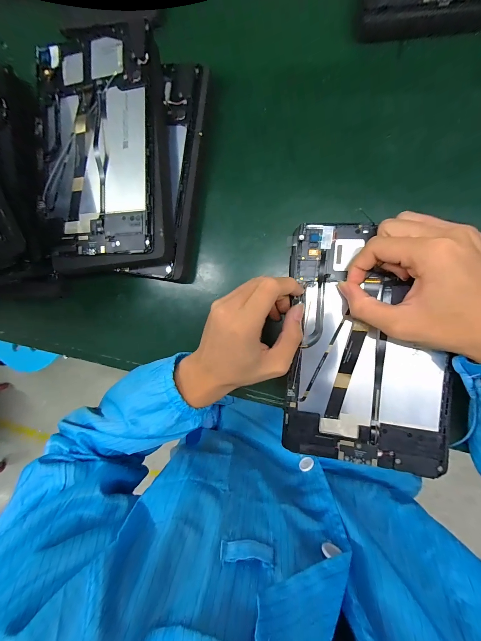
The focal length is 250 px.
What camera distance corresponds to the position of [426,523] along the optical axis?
261mm

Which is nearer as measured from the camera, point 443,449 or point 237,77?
point 443,449

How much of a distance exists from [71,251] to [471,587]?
19.70 inches

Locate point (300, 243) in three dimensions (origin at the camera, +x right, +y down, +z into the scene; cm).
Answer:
(6.3, -8.1, 26.8)

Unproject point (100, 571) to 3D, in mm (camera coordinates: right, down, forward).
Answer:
(-89, 159, 162)

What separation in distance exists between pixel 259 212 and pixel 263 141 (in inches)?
3.06

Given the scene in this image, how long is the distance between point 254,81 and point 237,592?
47.0cm

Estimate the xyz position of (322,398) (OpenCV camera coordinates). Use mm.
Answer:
(86, 82, 268)

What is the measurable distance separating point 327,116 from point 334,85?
2.9 centimetres

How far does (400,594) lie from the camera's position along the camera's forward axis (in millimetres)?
198

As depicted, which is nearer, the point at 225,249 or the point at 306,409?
the point at 306,409

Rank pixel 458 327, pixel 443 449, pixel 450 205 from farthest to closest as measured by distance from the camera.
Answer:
1. pixel 450 205
2. pixel 443 449
3. pixel 458 327

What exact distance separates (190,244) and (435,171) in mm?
278

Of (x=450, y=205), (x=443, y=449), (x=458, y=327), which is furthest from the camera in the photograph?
(x=450, y=205)

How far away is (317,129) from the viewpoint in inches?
11.50

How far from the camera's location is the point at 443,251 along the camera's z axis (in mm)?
181

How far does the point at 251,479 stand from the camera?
27.4 centimetres

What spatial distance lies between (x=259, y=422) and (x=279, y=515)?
0.175 meters

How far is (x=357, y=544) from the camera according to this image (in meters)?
0.228

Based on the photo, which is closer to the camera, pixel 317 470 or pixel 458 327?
pixel 458 327

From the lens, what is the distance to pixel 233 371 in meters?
0.253

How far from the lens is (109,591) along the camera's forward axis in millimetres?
155

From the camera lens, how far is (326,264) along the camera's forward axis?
0.263 metres
